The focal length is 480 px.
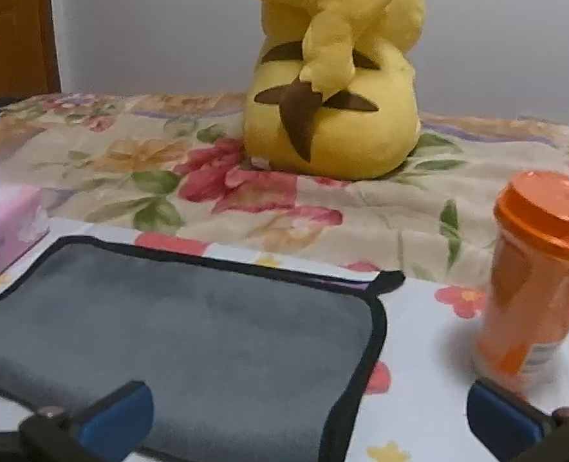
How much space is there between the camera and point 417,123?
25.69 inches

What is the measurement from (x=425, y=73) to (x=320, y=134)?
1.083 m

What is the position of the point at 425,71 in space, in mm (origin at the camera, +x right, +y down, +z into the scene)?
(460, -538, 1480)

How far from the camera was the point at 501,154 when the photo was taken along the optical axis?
68.9 cm

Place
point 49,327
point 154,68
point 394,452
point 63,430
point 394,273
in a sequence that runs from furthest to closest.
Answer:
point 154,68, point 394,273, point 49,327, point 394,452, point 63,430

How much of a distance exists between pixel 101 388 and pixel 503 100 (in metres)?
1.545

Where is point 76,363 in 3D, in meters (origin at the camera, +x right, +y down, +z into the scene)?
(-0.138, 0.084, 0.284)

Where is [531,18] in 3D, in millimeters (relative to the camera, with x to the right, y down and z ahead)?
(777, -706, 1278)

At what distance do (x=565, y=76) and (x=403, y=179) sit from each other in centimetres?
115.7

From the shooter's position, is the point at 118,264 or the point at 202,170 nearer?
the point at 118,264

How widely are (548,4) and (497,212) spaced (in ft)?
4.634

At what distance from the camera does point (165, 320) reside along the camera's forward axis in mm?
338

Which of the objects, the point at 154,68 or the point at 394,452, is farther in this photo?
the point at 154,68

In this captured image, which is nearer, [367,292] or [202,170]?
[367,292]

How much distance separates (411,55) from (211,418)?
1473 millimetres

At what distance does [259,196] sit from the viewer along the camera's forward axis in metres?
0.576

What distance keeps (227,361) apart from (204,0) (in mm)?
1569

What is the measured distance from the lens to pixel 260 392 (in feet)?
0.883

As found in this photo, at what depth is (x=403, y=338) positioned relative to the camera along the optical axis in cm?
33.6

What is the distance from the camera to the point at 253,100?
613 mm

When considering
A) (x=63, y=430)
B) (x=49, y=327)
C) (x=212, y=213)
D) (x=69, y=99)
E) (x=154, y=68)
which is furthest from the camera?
(x=154, y=68)

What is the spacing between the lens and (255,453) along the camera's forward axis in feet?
0.748

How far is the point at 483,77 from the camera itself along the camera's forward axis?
142.6 centimetres
